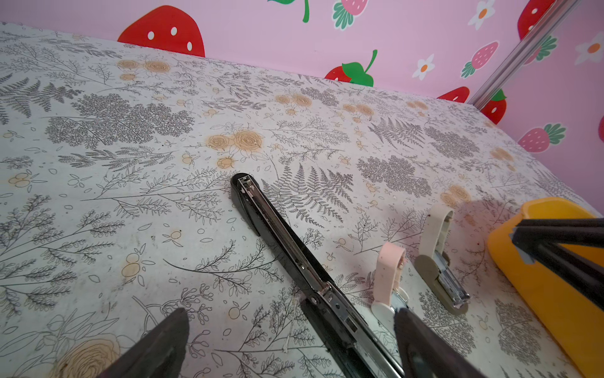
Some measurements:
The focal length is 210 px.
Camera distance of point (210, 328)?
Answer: 17 centimetres.
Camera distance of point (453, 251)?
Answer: 28 centimetres.
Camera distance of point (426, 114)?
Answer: 54 centimetres.
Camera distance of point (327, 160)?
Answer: 33 centimetres.
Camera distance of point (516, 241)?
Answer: 17 centimetres.
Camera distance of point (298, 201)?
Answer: 27 centimetres.
